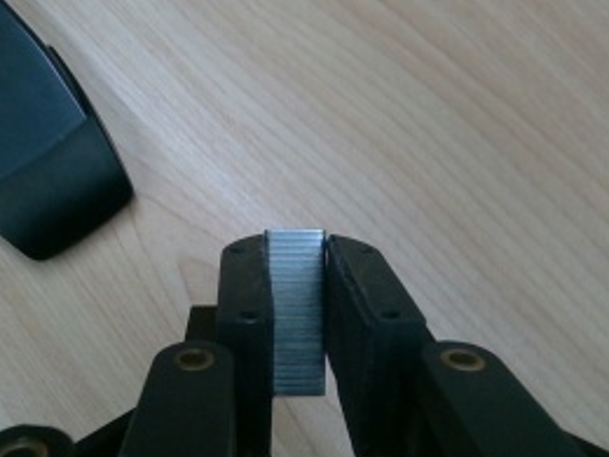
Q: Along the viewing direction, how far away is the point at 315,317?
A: 4.2 inches.
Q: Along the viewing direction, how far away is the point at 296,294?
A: 4.2 inches.
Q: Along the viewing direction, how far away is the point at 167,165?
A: 6.6 inches.
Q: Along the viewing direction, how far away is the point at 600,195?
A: 7.3 inches.
